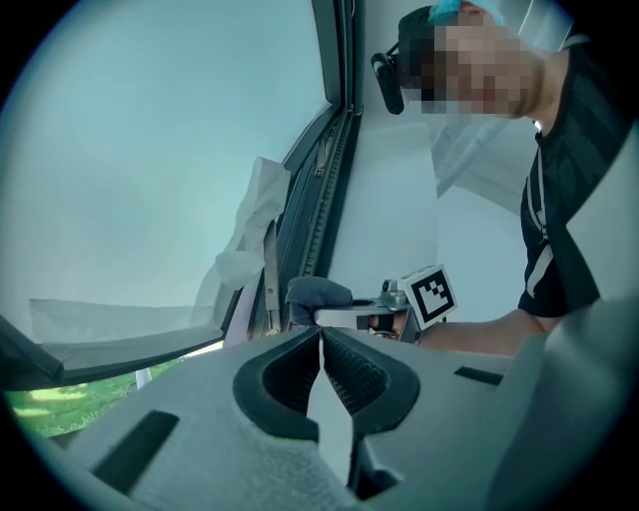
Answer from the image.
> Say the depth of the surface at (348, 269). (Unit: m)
Approximately 0.338m.
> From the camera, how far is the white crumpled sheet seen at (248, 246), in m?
Approximately 0.265m.
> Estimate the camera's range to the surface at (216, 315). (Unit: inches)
Approximately 10.9in.
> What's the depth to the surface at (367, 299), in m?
Approximately 0.230m.
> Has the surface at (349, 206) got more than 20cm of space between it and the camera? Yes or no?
Yes.
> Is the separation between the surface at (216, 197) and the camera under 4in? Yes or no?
No.
